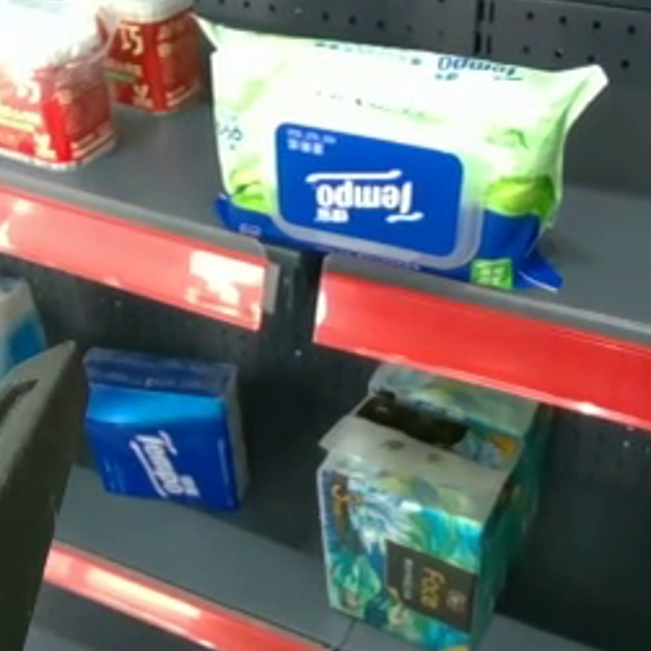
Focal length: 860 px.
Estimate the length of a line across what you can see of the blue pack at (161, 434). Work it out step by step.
Physical size ≈ 13.2 cm
Opposite edges: (154, 498), (171, 359)
Size in the image = √((171 - 154)² + (498 - 359)²) = 140 px
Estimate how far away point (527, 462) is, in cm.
65.6
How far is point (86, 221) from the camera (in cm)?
48.0
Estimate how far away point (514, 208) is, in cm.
39.9
